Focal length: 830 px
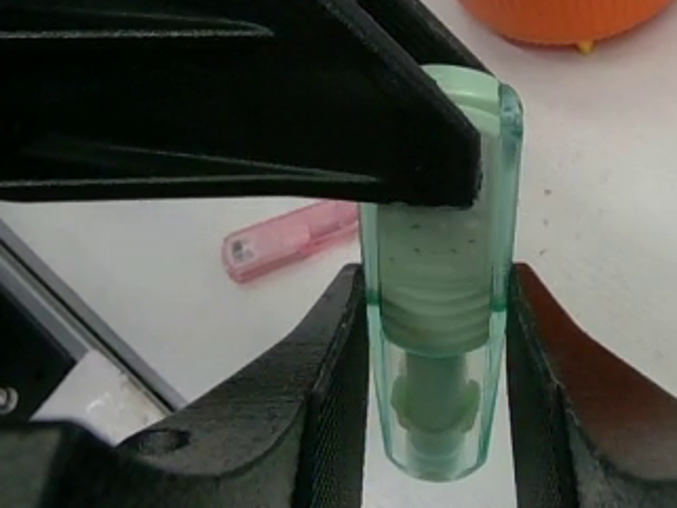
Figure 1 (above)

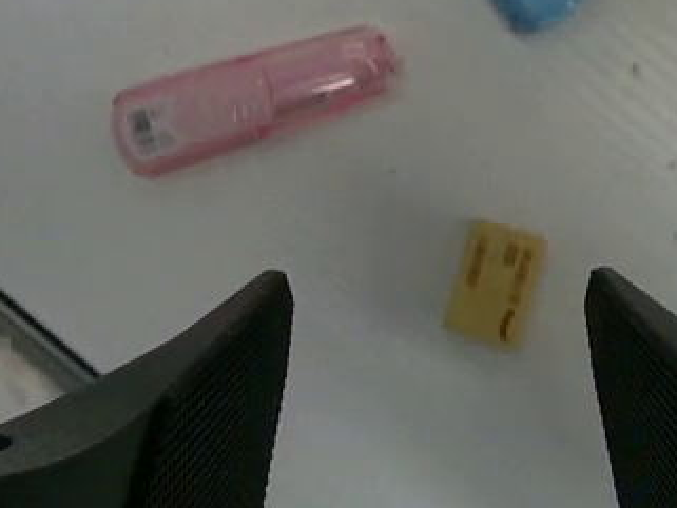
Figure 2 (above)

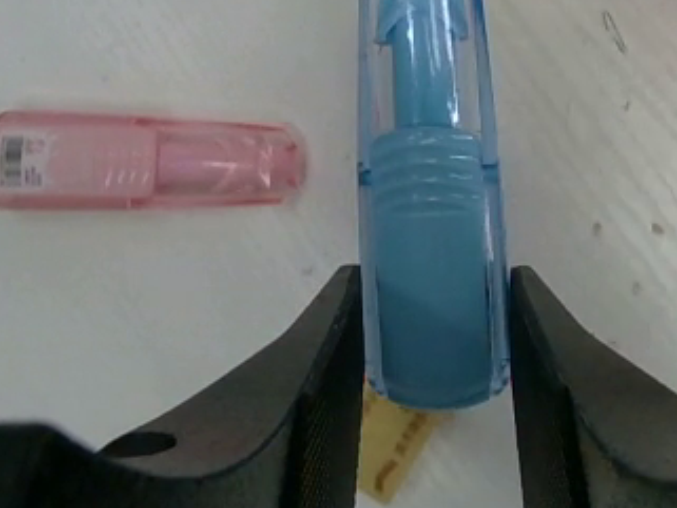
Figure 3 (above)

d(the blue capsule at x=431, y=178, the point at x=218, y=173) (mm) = 98
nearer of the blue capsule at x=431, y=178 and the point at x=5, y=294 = blue capsule at x=431, y=178
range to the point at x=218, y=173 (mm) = 220
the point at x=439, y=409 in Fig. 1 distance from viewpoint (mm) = 155
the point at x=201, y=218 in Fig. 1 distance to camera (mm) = 468
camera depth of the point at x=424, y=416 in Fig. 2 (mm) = 253
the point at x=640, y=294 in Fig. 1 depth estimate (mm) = 362
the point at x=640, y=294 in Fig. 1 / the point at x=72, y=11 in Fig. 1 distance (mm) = 302
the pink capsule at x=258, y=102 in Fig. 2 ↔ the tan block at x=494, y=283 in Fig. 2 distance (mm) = 85
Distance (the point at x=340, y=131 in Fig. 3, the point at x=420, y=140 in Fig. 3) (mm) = 91
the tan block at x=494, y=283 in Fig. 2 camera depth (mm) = 233
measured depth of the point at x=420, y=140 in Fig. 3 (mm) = 134
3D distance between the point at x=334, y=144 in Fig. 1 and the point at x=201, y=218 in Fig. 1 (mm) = 355
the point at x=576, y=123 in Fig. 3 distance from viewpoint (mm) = 209
